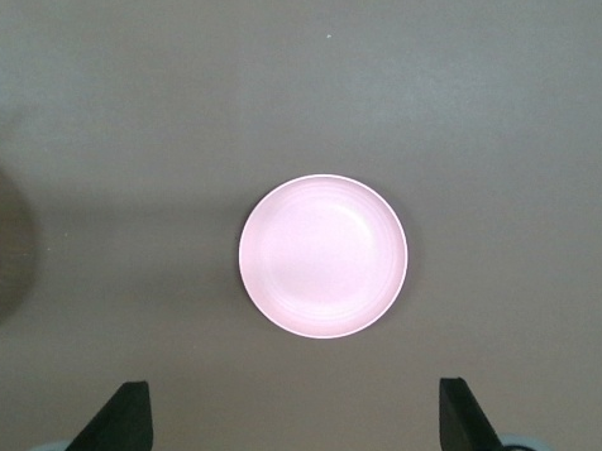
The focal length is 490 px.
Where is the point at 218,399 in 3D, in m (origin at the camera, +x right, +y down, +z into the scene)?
(-0.105, 0.223, 0.638)

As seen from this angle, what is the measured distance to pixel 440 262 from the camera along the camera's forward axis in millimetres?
588

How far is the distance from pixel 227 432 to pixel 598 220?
0.536m

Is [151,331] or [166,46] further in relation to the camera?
[151,331]

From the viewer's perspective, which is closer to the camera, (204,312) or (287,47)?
(287,47)

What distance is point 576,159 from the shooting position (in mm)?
557

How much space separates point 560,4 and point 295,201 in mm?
378

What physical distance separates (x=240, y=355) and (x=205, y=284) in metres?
0.101

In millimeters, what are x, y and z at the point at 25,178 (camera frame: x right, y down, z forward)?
(-332, -57, 605)

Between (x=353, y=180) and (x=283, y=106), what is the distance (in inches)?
4.66

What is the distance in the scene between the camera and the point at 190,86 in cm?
57.3

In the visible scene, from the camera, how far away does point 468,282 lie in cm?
59.0

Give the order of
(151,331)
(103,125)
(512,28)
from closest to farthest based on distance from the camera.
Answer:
1. (512,28)
2. (103,125)
3. (151,331)

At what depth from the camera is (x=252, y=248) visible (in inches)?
23.02

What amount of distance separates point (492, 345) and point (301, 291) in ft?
0.815

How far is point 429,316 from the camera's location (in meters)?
0.601

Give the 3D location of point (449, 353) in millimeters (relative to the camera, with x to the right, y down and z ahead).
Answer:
(186, 160, 607)

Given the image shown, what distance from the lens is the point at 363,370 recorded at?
0.619 m

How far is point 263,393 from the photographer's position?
2.076 feet

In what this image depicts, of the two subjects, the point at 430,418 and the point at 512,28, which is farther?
the point at 430,418

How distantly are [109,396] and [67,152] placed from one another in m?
0.314

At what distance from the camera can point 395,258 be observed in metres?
0.576

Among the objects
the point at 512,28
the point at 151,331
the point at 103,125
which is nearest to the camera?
the point at 512,28
